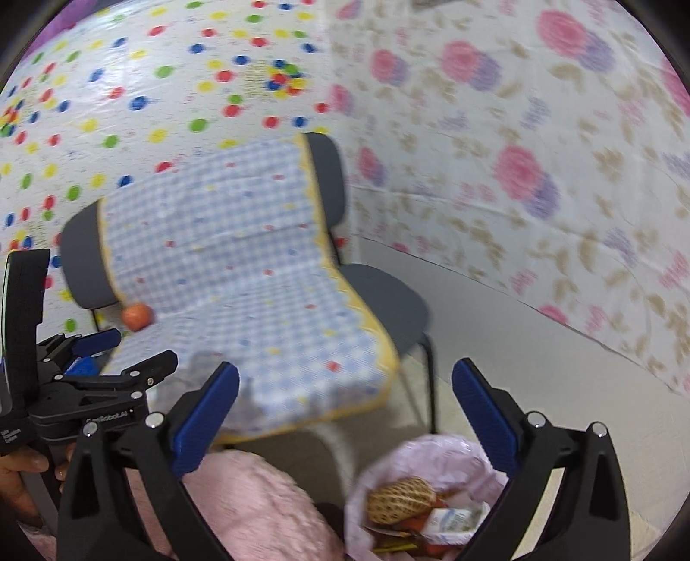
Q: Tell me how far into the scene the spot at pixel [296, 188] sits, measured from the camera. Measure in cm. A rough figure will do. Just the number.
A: 59
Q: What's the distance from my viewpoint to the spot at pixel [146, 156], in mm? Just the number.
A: 503
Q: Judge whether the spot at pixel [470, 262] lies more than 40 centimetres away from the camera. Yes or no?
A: Yes
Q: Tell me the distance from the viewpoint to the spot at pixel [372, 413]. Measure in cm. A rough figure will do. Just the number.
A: 77
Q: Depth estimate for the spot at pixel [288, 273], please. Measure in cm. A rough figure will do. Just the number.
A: 65
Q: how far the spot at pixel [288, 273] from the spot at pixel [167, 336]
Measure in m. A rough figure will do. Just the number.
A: 0.33
